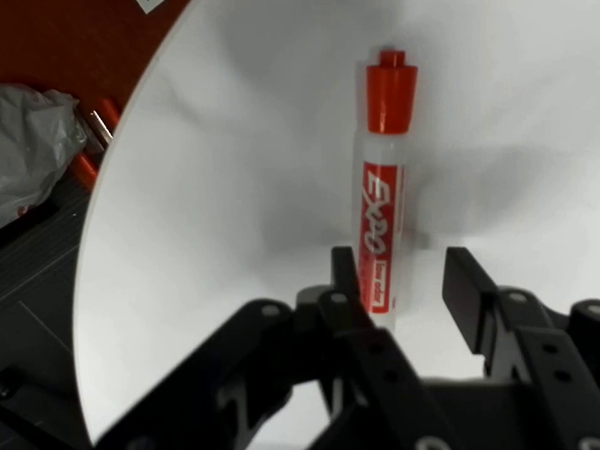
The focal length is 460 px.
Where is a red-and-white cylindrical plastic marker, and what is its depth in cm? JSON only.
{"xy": [390, 75], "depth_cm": 16.4}
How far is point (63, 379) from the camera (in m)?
1.216
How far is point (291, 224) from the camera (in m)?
0.206
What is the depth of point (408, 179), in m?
0.199
